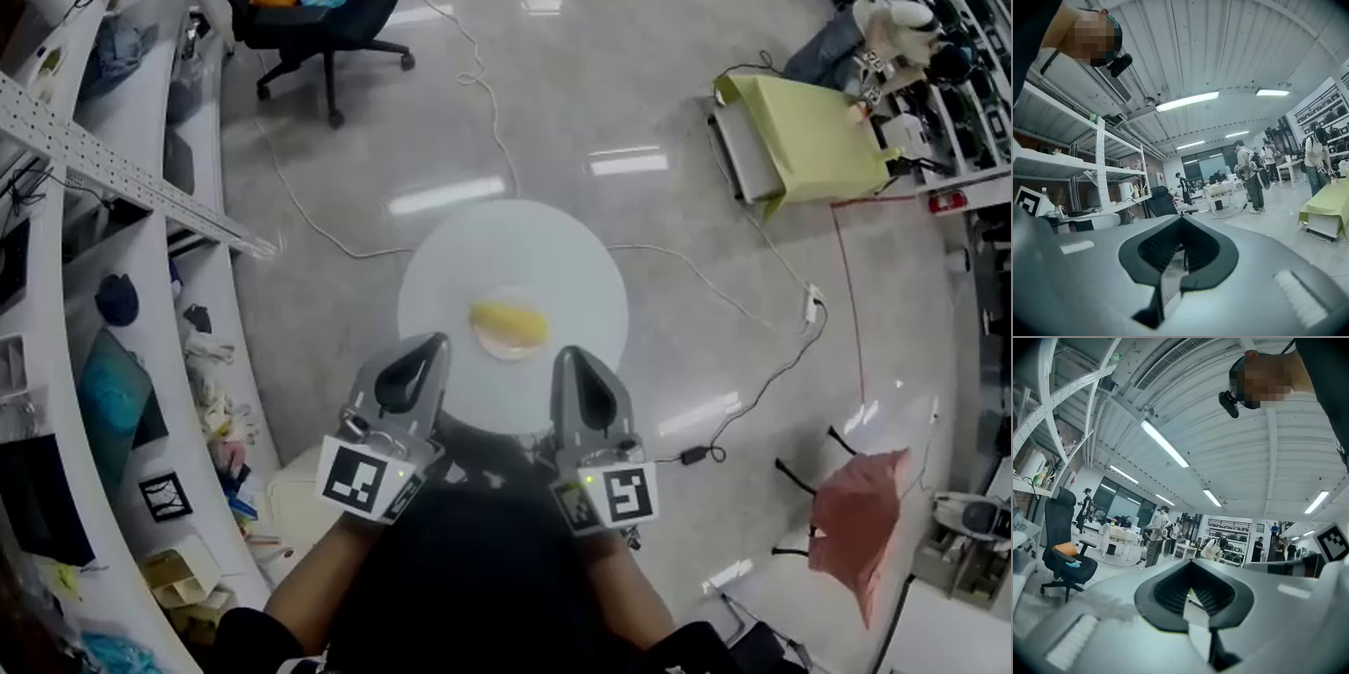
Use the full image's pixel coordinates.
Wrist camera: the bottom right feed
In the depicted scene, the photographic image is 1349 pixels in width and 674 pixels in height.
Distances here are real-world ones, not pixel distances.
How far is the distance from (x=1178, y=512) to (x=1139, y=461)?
280.8 cm

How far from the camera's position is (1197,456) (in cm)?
206.7

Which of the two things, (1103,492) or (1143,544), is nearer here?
(1103,492)

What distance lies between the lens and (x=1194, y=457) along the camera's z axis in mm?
2137

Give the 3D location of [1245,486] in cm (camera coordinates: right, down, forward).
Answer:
(178.5, -55.0, 240.0)

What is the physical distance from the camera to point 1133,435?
192.7 centimetres

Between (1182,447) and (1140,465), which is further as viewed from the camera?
(1140,465)

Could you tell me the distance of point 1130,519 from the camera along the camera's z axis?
158.23 inches

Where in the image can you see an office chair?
(1068, 561)

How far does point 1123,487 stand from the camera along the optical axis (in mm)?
3983

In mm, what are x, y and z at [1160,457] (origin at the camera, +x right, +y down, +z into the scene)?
(-554, -1290, 2448)

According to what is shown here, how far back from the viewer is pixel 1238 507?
11.765ft

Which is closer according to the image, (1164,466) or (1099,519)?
(1164,466)

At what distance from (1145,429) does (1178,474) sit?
1.711m

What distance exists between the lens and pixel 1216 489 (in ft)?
9.998

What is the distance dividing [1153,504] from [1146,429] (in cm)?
365.3

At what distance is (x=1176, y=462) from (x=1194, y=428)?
3.568 feet

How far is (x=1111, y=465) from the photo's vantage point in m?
2.837
